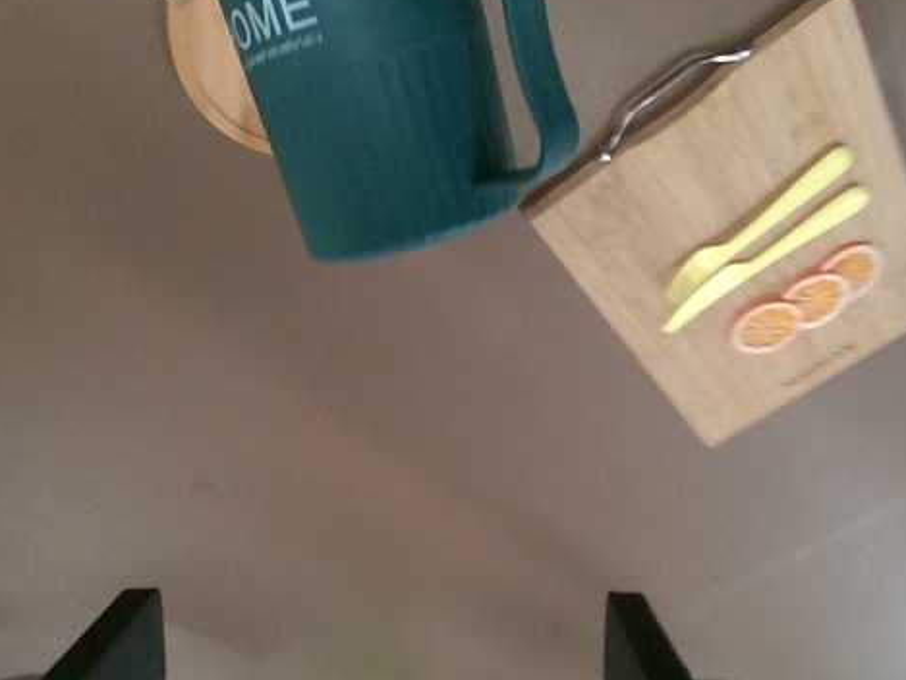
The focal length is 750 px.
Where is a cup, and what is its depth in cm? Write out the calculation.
Pixel: (358, 29)
Edges: (260, 112), (545, 9)
Span in the image = sqrt((545 - 260)^2 + (112 - 9)^2) = 303 px
True span ≈ 8.6 cm
Distance from the camera = focal length * true span / span in the image = 750 * 8.6 / 303 = 21.3 cm
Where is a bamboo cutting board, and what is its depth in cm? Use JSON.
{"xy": [688, 180], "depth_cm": 52.1}
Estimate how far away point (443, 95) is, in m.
0.21
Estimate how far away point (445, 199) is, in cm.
21.5
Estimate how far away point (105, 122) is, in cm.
44.7
